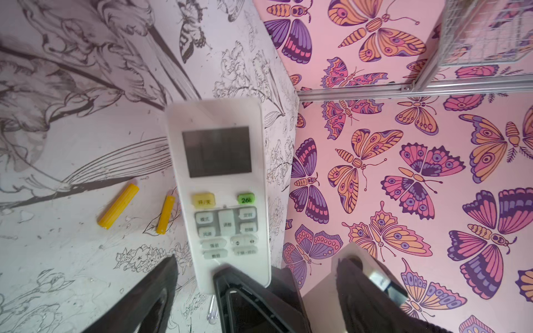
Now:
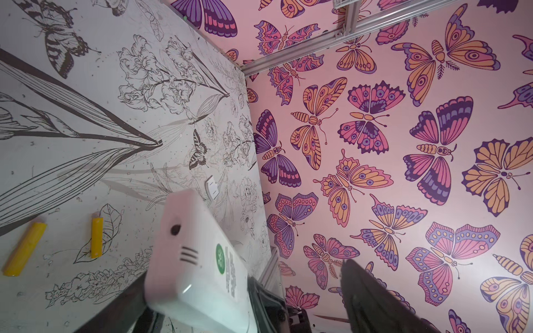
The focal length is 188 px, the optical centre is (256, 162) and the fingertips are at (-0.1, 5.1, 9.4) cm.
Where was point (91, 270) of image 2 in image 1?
[151, 245]
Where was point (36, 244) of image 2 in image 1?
[127, 204]
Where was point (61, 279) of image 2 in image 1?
[130, 245]
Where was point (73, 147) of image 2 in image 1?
[172, 124]
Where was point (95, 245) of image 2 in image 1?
[162, 222]
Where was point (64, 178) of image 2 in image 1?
[159, 150]
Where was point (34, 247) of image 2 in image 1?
[125, 206]
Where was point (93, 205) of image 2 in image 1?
[170, 183]
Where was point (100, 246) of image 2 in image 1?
[166, 224]
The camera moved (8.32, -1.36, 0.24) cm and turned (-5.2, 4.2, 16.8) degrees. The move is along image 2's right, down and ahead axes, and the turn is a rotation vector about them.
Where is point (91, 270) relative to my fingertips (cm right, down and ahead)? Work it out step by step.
Match in image 1: (151, 245)
Lens distortion: small
With the camera's turn undone = (151, 245) rotated by (5.2, -4.2, -16.8) degrees = (164, 257)
Shift in x = 164 - 91 = 73 px
Pixels from centre = 164 - 256 = -92 px
Depth = (focal length * move right - pixels from centre * move ahead) / shift = (188 * 8.32 - (-92) * 0.24) / 73 = (1564.16 - (-22.08)) / 73 = 1586.24 / 73 = 21.7 cm
Right of the camera: about -19.1 cm
Down from the camera: about 11.8 cm
From the fingertips = (right, down, depth) - fingertips = (-19.1, 11.8, 21.7) - (-0.1, 5.1, 9.4) = (-19.0, 6.7, 12.3) cm
Is that point where the fingertips would close? no
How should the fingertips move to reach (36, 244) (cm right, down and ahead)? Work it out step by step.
Match in image 1: (127, 204)
Lens distortion: small
With the camera's turn undone = (127, 204) rotated by (5.2, -4.2, -16.8) degrees = (126, 226)
Shift in x = 126 - 36 = 90 px
Pixels from centre = 126 - 256 = -130 px
Depth = (focal length * move right - pixels from centre * move ahead) / shift = (188 * 8.32 - (-130) * 0.24) / 90 = (1564.16 - (-31.2)) / 90 = 1595.36 / 90 = 17.7 cm
Right of the camera: about -20.8 cm
Down from the camera: about 7.3 cm
From the fingertips = (right, down, depth) - fingertips = (-20.8, 7.3, 17.7) - (-0.1, 5.1, 9.4) = (-20.7, 2.2, 8.3) cm
Is that point where the fingertips would close? no
